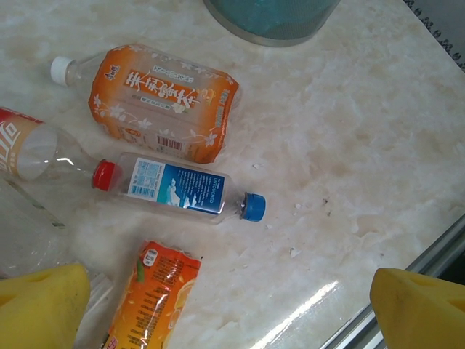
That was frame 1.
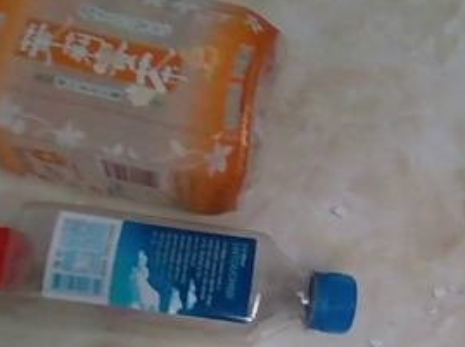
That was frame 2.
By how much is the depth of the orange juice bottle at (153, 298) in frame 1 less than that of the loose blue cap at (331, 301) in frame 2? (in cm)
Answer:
8.6 cm
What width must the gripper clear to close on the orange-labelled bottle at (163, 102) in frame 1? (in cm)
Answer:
roughly 10.0 cm
